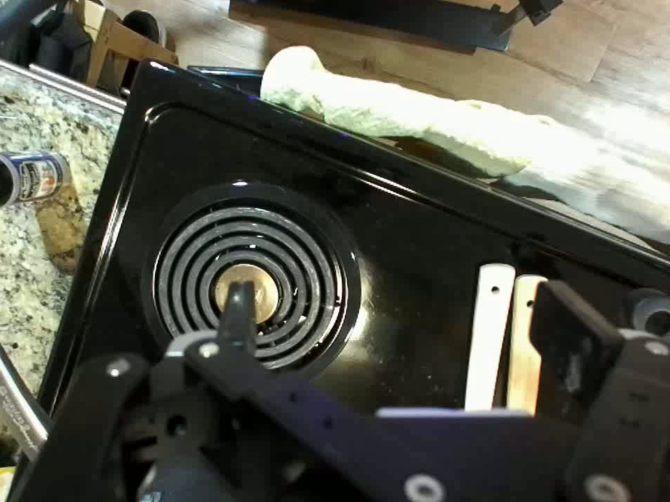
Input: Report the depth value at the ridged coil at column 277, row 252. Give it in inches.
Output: 16.3 inches
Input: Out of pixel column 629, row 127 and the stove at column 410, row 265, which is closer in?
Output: the stove at column 410, row 265
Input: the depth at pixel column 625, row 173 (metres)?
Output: 0.496 metres
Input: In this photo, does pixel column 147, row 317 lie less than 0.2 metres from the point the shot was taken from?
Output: no
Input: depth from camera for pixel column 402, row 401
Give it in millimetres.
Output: 459 millimetres
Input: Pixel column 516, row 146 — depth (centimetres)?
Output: 47.8 centimetres
